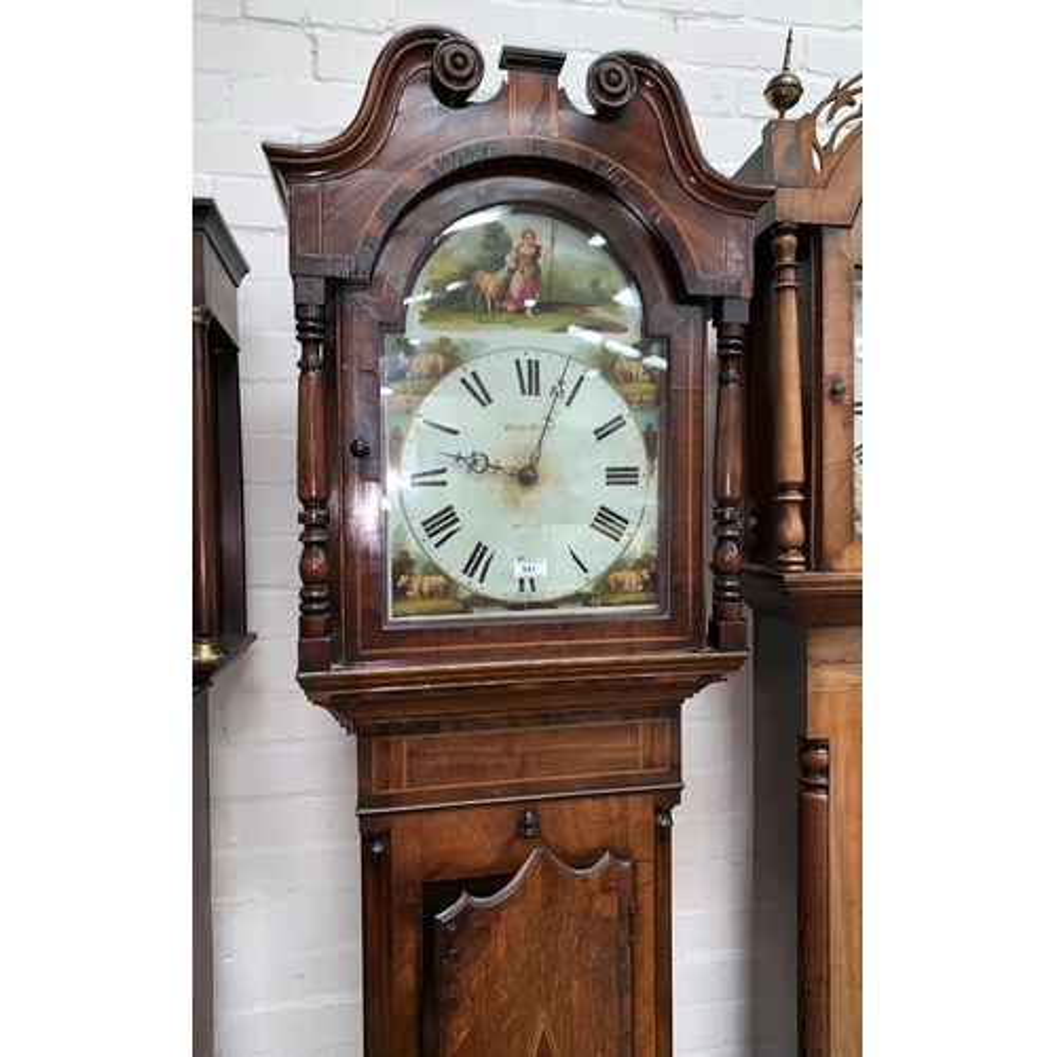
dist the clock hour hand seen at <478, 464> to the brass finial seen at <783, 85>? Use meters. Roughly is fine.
0.7
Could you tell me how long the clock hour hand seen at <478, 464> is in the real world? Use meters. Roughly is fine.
0.1
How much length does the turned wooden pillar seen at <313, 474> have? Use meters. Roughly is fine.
0.4
